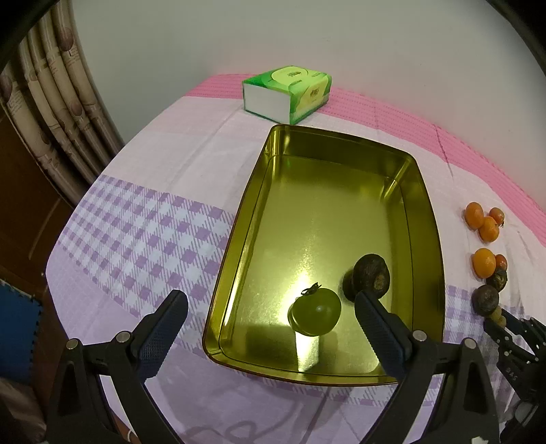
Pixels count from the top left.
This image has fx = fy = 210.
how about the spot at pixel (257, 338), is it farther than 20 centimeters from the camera No.
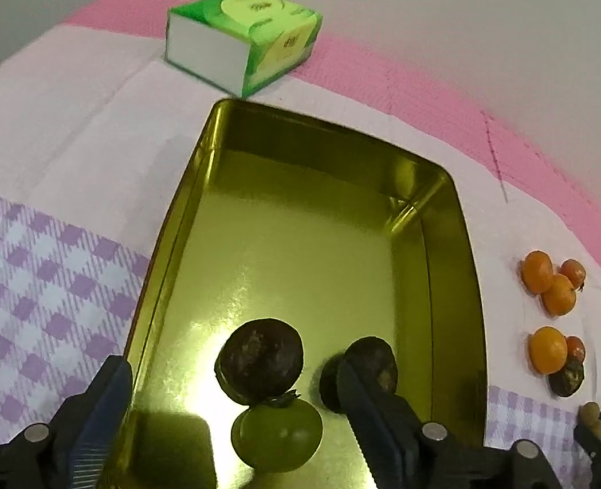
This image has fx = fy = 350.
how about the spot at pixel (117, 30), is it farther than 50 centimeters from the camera No.
